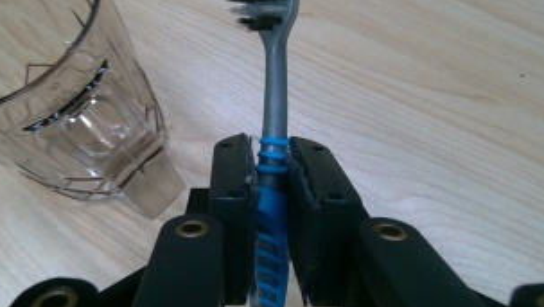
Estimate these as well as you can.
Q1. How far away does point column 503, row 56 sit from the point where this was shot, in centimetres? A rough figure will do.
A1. It's roughly 23 centimetres from the lens.

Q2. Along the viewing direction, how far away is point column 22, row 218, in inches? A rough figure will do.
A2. 8 inches, roughly.

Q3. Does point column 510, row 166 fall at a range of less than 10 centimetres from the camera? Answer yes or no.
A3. no

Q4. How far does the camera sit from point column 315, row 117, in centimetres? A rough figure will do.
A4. Around 21 centimetres.

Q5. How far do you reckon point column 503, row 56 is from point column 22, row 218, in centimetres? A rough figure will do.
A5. Close to 28 centimetres.

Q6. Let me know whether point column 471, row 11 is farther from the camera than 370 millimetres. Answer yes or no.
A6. no

